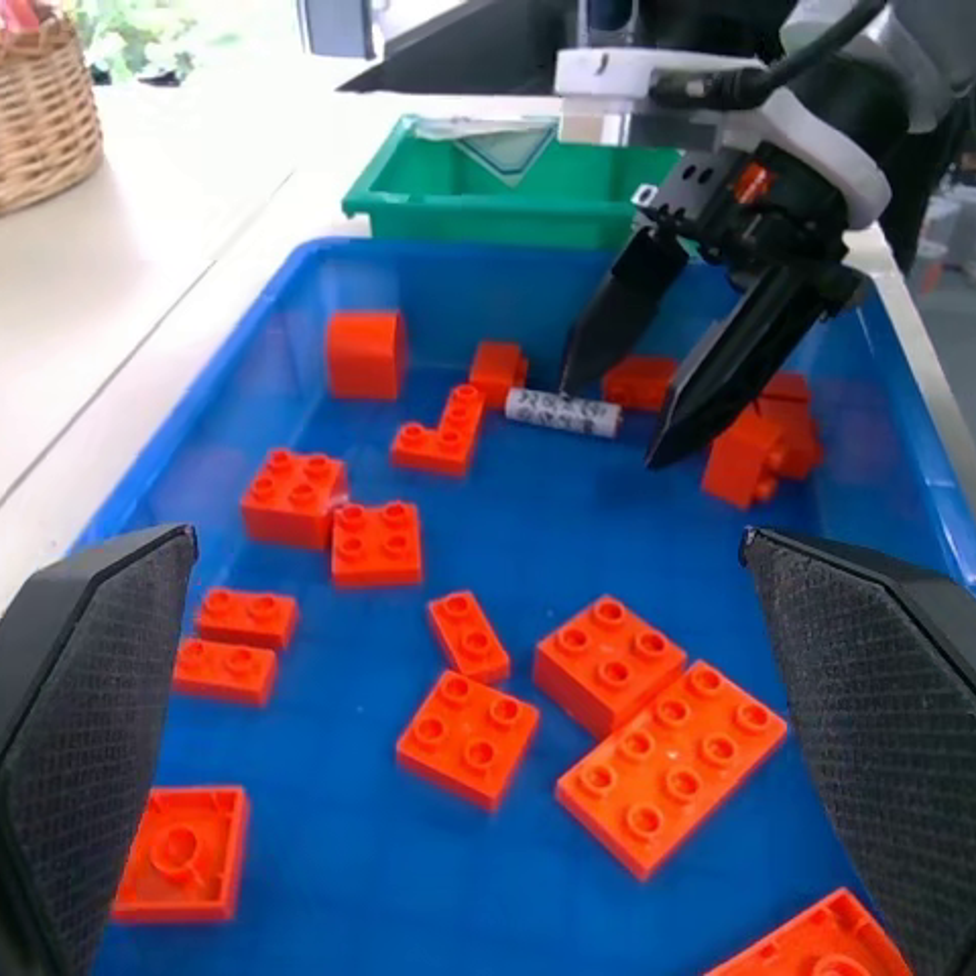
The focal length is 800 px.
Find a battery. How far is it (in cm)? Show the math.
Position in the image: (564, 413)
Opposite edges: (507, 403), (621, 423)
Span in pixels = sqrt((621 - 507)**2 + (423 - 403)**2) = 116 px
Real span ~ 4.5 cm
Depth = focal length * real span / span in pixels = 800 * 4.5 / 116 = 31.0 cm
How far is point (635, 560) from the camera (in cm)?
27.1
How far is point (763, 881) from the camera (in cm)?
19.1
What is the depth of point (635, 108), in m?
0.222
